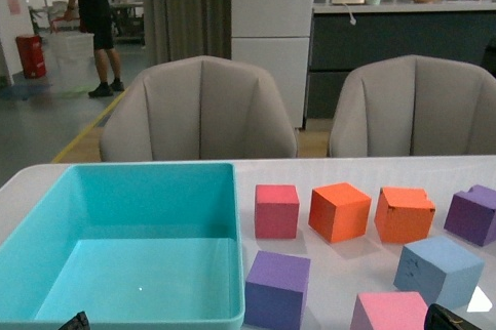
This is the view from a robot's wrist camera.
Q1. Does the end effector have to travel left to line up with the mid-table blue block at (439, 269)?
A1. nope

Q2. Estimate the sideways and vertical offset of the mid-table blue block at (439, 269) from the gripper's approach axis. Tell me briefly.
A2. Move 0.231 m to the right and 0.184 m down.

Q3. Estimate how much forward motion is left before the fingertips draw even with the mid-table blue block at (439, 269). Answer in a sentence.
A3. Moving straight along its axis, the tool tip reaches the level of the mid-table blue block at (439, 269) after 0.267 m.

